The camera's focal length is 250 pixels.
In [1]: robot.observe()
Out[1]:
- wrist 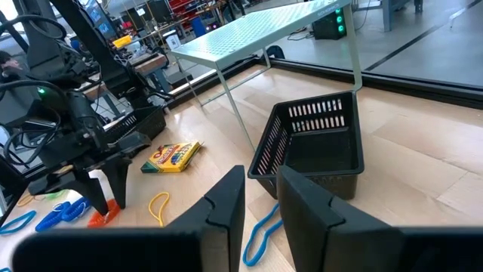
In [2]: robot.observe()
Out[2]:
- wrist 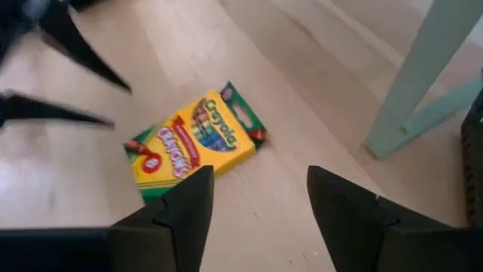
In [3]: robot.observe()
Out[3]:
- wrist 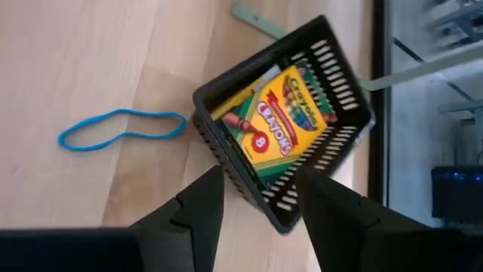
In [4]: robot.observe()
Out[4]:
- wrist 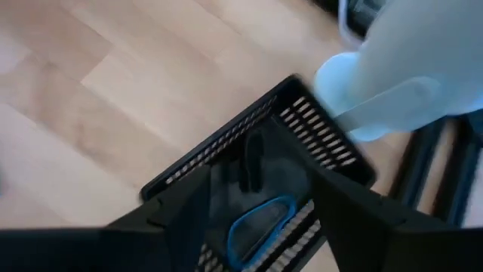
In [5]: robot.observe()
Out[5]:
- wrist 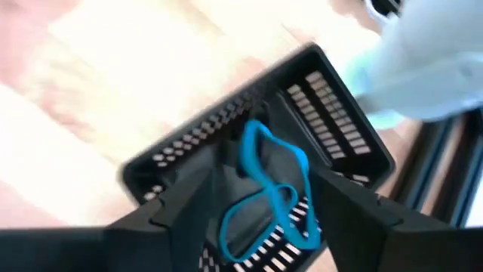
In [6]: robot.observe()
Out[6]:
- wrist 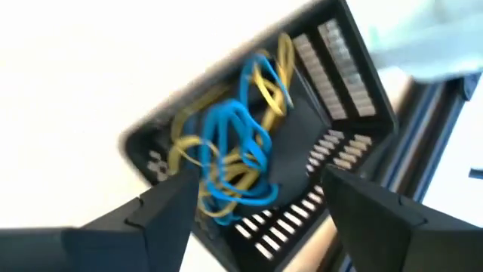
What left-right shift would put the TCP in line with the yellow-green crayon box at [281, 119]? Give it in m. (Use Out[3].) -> 0.025 m to the right
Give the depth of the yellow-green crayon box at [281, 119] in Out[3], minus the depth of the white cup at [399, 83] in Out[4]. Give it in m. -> 0.045 m
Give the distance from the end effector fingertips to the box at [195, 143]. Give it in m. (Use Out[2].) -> About 0.105 m
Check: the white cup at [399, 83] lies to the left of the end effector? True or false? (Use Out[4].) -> False
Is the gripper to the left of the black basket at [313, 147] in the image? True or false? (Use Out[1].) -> True
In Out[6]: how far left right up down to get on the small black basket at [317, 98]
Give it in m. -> 0.055 m to the right, then 0.011 m up
